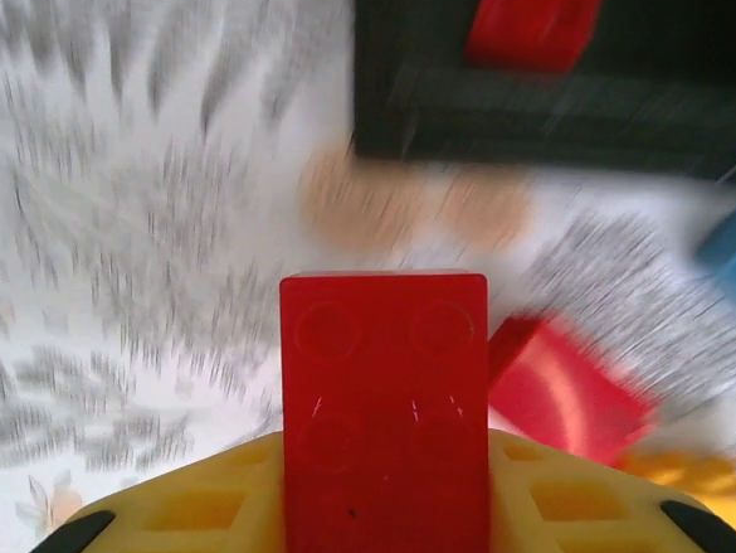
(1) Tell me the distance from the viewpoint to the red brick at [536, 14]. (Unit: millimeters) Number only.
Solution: 140
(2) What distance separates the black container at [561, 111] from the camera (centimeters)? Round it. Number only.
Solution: 12
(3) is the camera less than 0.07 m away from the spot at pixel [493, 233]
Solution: No
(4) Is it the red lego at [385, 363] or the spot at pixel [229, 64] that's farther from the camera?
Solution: spot at pixel [229, 64]
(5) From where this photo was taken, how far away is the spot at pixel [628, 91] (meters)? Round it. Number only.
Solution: 0.12
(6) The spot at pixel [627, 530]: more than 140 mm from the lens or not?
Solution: No
